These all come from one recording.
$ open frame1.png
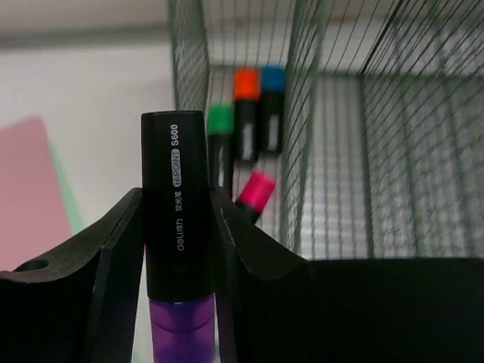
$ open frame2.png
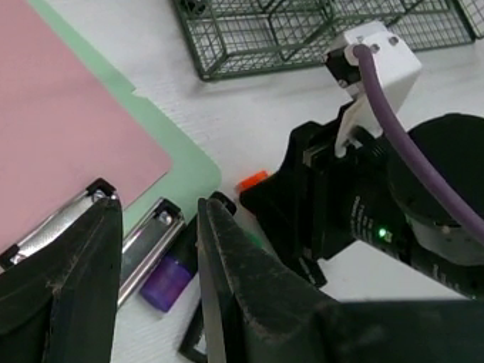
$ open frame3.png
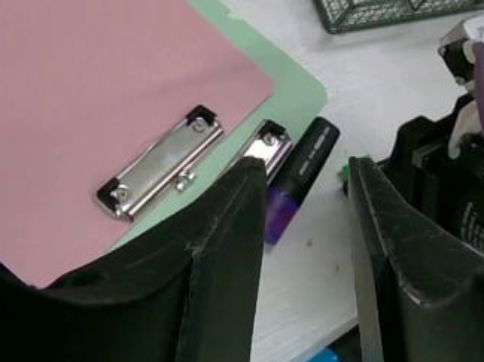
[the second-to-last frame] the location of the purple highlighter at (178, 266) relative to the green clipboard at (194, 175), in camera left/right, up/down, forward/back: 13 mm left, 64 mm down and 50 mm back
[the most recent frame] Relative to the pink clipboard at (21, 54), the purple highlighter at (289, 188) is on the right in the image.
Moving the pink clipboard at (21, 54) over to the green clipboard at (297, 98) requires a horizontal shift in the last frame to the right.
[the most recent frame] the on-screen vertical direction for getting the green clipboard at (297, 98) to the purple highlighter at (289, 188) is down
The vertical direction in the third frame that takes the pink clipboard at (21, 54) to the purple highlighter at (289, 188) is down.
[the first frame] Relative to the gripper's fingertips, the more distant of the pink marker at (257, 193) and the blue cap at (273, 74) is the blue cap.
